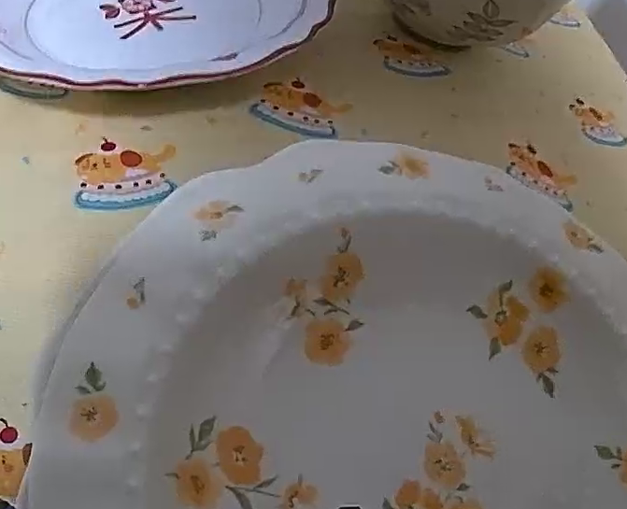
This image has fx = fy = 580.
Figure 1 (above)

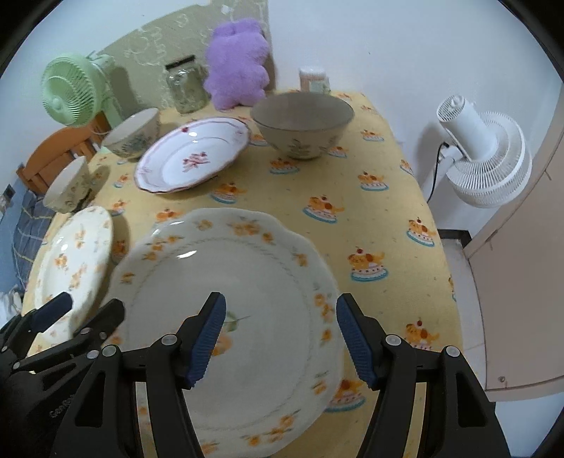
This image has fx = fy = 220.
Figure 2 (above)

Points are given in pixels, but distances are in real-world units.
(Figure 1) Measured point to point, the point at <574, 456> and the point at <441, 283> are 7.2cm apart.
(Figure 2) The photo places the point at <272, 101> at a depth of 26.0cm.
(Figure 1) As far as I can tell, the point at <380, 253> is 17.4cm from the camera.
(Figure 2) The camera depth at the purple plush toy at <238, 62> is 31.4cm.
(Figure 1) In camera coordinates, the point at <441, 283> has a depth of 18.1cm.
